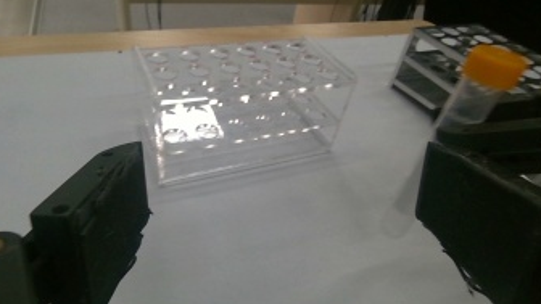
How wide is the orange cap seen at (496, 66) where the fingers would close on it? 21 mm
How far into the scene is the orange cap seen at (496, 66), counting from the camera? 132 mm
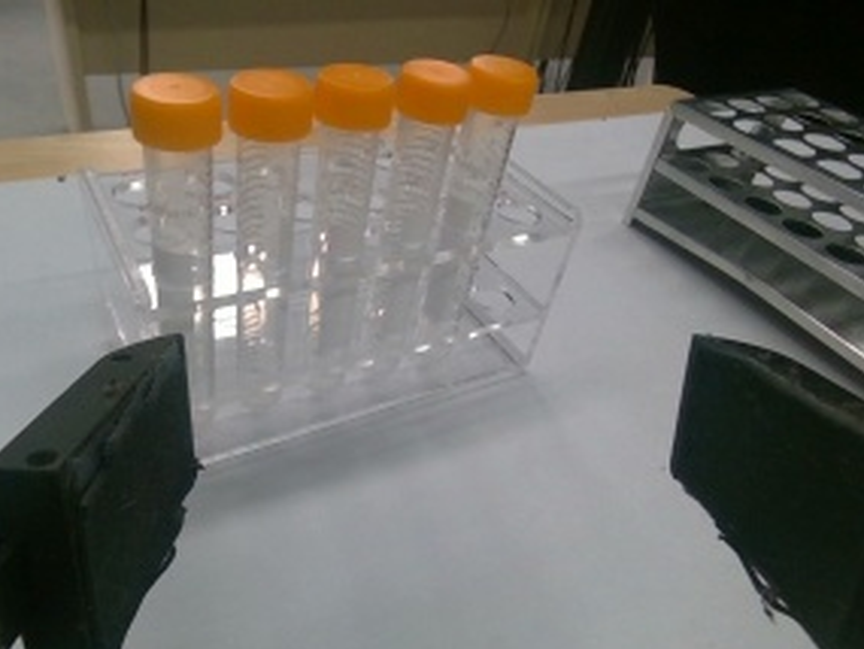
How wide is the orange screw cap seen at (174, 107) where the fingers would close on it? 19 mm
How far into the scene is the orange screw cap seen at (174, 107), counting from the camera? 144 mm
